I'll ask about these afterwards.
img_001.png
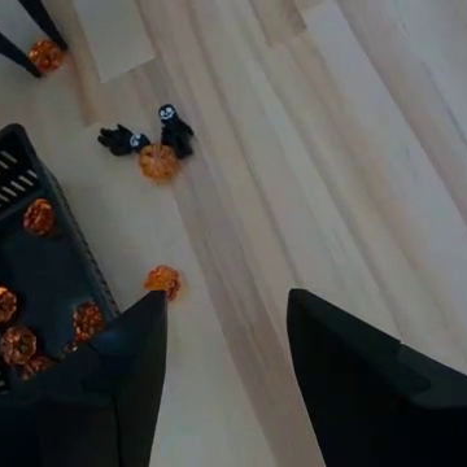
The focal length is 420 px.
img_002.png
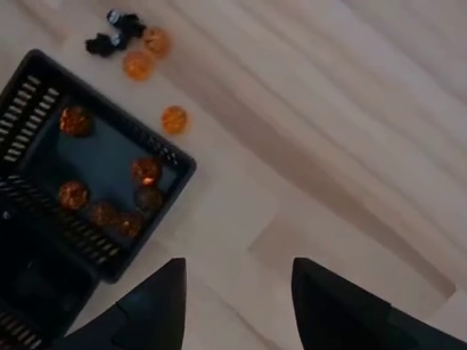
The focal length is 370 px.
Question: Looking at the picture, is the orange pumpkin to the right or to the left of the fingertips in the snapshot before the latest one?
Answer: left

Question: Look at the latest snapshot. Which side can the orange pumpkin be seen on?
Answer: left

